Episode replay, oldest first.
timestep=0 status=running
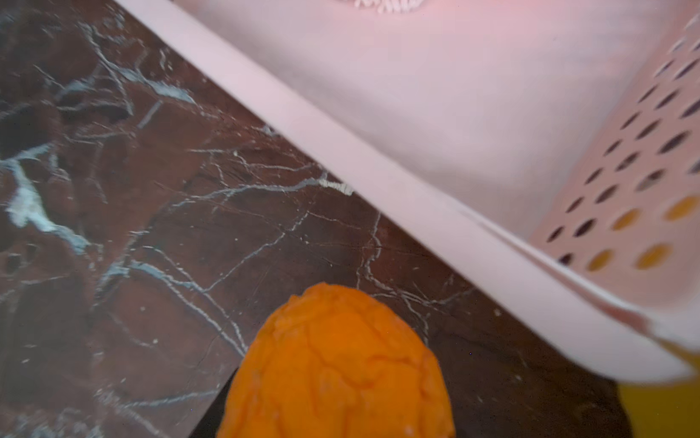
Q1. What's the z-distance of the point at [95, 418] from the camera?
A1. 13.7 cm.

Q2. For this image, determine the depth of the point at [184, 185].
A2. 16.3 cm.

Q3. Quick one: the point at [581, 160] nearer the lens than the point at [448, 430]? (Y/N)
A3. N.

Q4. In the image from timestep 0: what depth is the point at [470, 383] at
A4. 13.6 cm.

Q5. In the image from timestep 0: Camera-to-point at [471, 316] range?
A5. 14.2 cm.

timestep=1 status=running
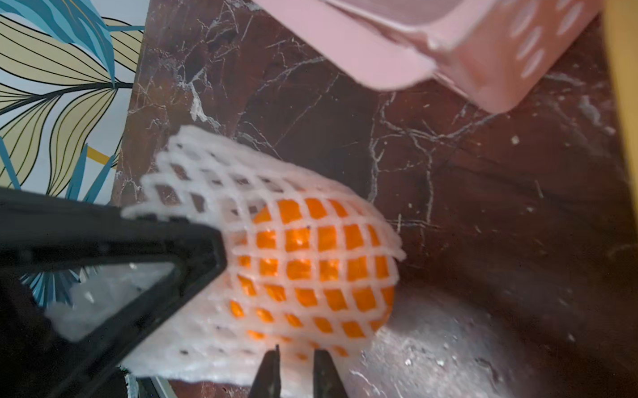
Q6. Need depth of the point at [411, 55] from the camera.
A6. 7.0 cm.

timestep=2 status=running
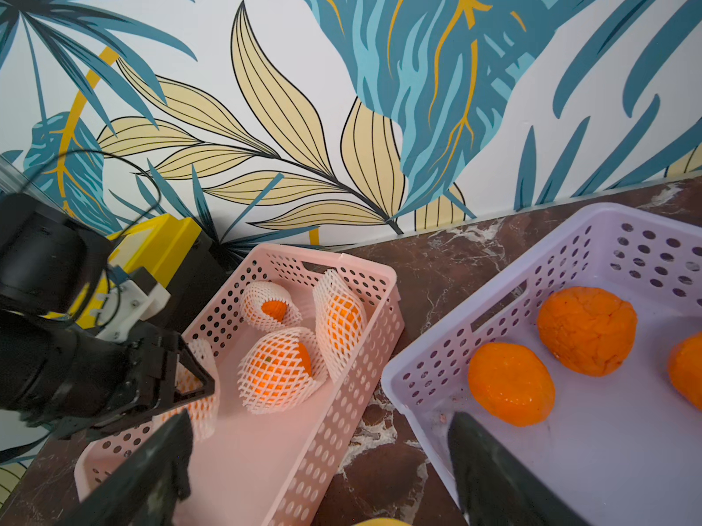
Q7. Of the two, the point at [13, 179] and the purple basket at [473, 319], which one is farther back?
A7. The point at [13, 179].

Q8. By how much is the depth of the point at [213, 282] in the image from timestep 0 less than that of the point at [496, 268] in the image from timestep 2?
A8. 23.8 cm.

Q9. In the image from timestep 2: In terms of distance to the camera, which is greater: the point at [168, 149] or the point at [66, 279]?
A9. The point at [168, 149].

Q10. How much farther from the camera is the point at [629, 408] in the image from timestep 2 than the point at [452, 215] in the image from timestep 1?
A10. 11.8 cm.

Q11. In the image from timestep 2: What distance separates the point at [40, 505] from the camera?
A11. 38.2 cm.

